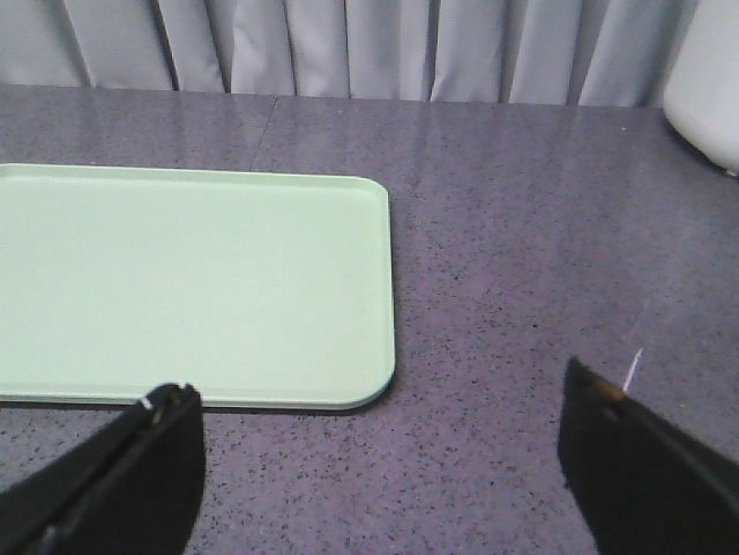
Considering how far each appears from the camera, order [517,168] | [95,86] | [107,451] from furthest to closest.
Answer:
1. [95,86]
2. [517,168]
3. [107,451]

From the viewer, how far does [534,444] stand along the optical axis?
31.9 cm

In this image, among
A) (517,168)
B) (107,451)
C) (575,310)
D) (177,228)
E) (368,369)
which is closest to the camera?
(107,451)

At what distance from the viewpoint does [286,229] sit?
47.4 centimetres

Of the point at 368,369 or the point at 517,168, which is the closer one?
the point at 368,369

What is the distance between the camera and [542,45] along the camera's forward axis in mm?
677

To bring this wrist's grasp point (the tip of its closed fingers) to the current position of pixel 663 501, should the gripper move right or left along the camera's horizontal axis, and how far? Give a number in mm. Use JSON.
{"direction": "right", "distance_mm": 38}

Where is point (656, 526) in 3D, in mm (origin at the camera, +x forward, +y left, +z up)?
(81, -41, -37)

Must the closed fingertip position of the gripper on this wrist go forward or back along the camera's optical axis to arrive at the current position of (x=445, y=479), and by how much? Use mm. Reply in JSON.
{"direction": "forward", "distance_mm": 183}

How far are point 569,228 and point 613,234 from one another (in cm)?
3.6

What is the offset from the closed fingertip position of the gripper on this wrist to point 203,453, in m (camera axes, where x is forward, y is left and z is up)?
(0.001, 0.036, -0.007)

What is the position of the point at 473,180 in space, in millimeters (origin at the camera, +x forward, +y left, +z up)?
(558, -106, 81)

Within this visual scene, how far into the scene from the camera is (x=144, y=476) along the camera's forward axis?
0.299 feet

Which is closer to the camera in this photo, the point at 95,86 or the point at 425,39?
the point at 425,39

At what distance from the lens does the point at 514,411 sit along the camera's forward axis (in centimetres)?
33.7

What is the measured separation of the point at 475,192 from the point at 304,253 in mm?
189

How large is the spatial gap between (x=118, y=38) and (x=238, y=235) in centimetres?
37.9

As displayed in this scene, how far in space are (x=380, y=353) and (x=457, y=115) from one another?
1.360ft

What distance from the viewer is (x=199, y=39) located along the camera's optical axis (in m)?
0.685

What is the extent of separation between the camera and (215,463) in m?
0.303

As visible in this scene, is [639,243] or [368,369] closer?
[368,369]

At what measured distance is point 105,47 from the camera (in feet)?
2.256

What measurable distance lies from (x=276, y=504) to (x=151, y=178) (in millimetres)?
347

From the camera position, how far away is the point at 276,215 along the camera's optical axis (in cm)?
49.0

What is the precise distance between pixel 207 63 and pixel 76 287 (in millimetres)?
398

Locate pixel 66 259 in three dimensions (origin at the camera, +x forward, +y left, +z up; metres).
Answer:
(0.430, 0.225, 0.003)

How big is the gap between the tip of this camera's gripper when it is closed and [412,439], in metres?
0.213
